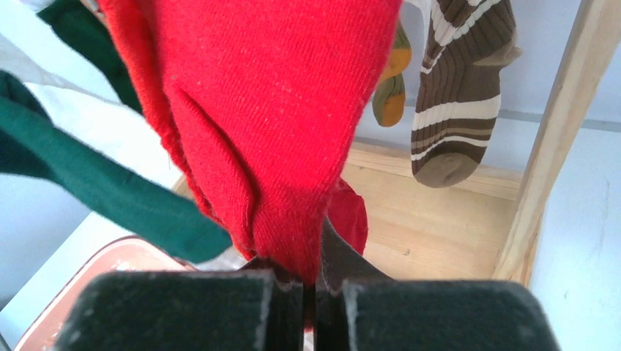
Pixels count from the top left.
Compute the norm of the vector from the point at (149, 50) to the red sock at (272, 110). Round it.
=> ~6 centimetres
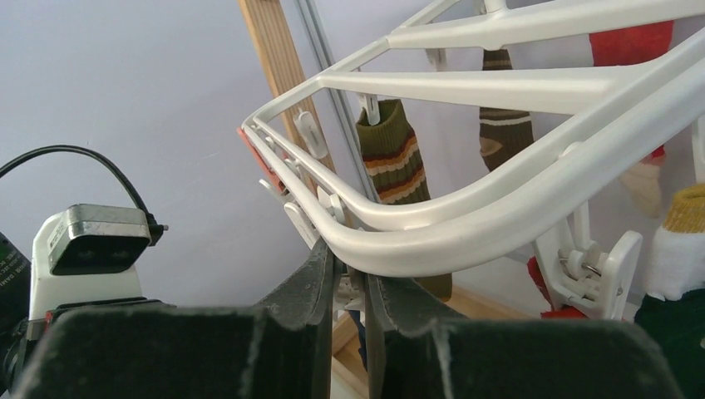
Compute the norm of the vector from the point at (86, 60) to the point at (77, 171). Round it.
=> ~19 centimetres
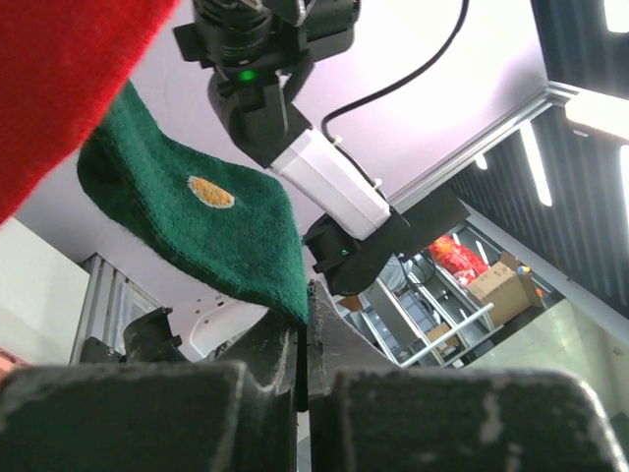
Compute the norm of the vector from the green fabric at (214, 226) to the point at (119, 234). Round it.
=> ~74 centimetres
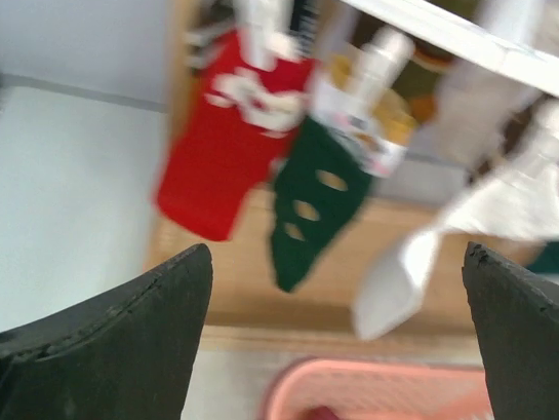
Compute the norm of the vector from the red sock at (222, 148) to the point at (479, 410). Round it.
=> ~42 centimetres
